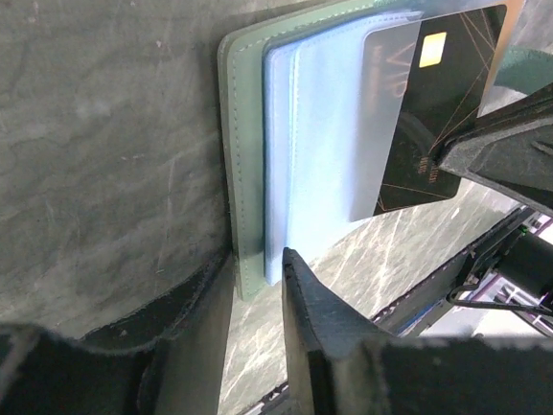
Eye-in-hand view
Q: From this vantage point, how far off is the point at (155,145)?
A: 10.6 centimetres
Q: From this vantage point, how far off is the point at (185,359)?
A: 7.6 centimetres
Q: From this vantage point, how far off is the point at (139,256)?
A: 12.3 centimetres
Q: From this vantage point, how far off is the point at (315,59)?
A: 11.6 centimetres
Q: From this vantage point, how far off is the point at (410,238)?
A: 28.0 centimetres
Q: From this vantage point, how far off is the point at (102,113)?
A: 9.2 centimetres
